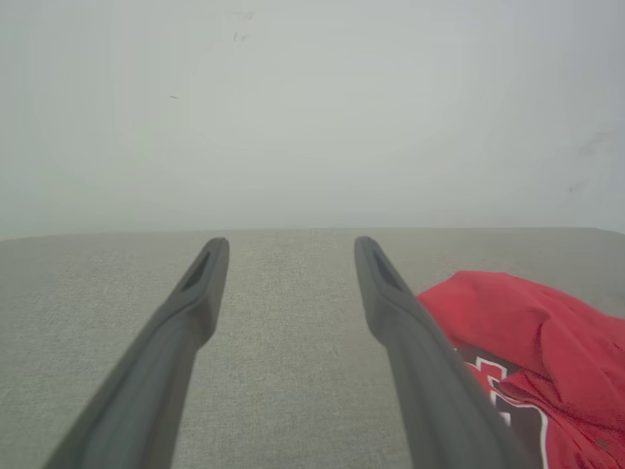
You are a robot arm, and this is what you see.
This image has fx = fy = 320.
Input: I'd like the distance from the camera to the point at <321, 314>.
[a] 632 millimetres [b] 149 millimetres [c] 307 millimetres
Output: [c] 307 millimetres
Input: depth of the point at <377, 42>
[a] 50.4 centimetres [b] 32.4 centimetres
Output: [a] 50.4 centimetres
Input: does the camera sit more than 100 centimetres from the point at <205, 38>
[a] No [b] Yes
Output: [a] No
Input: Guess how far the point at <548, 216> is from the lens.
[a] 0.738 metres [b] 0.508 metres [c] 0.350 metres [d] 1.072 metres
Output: [a] 0.738 metres
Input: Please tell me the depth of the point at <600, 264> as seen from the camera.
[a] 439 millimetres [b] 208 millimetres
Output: [a] 439 millimetres
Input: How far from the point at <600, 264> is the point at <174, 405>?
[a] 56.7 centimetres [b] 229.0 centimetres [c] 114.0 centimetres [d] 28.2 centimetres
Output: [a] 56.7 centimetres
